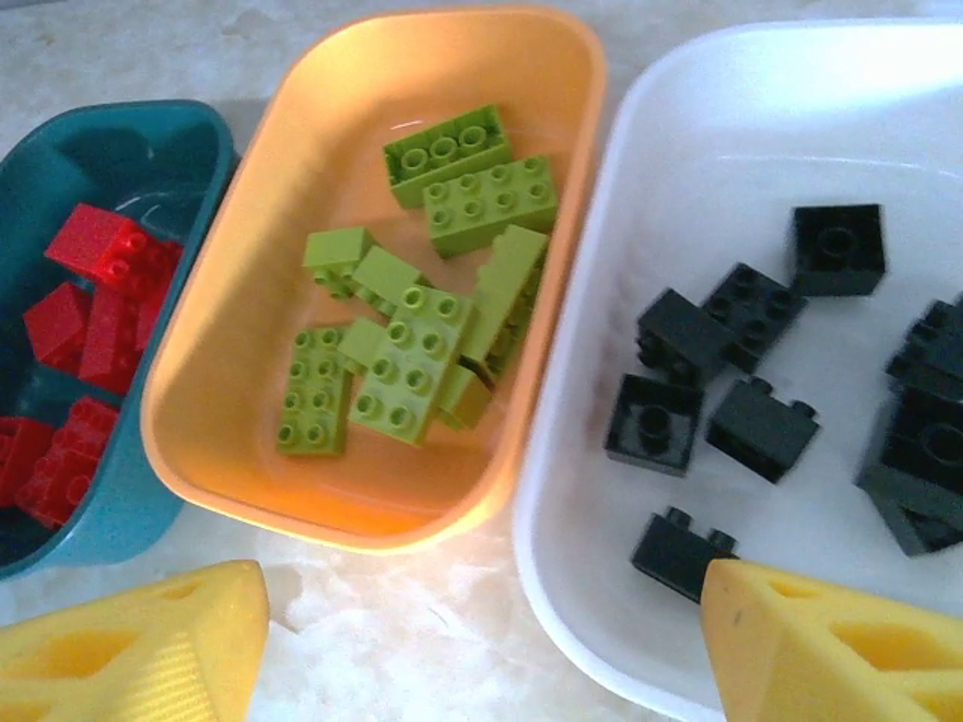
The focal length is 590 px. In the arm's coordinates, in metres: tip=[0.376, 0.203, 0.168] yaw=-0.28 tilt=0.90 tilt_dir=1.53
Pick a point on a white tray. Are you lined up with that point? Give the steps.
White tray: at (723, 136)
Where the gripper would land if lowered straight down: (596, 609)
Gap right in the picture ~ 0.073 m
Gap up in the picture ~ 0.187 m
Picture right, in the arm's axes = (cos(yaw), sin(yaw)) = (cos(-0.28), sin(-0.28)) = (0.961, -0.276)
Picture up, in the arm's axes = (-sin(yaw), cos(yaw)) = (0.276, 0.961)
Move = gap right * picture right + gap up * picture up = 0.073 * (0.961, -0.276) + 0.187 * (0.276, 0.961) = (0.122, 0.160) m
Goal = tip + move = (0.376, 0.203) + (0.122, 0.160) = (0.498, 0.363) m
Distance to move = sqrt(0.122**2 + 0.160**2) = 0.201 m
Lined up (within 0.02 m)? 0.201 >= 0.02, so no
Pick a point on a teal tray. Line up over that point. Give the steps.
Teal tray: at (151, 158)
Where the gripper would land if lowered straight down: (596, 609)
Gap right in the picture ~ -0.239 m
Gap up in the picture ~ 0.252 m
Picture right, in the arm's axes = (cos(yaw), sin(yaw)) = (cos(-0.28), sin(-0.28)) = (0.961, -0.276)
Picture up, in the arm's axes = (-sin(yaw), cos(yaw)) = (0.276, 0.961)
Move = gap right * picture right + gap up * picture up = -0.239 * (0.961, -0.276) + 0.252 * (0.276, 0.961) = (-0.160, 0.308) m
Goal = tip + move = (0.376, 0.203) + (-0.160, 0.308) = (0.216, 0.511) m
Distance to move = sqrt((-0.160)**2 + 0.308**2) = 0.347 m
Lined up to begin with (within 0.02 m)? 0.347 >= 0.02, so no
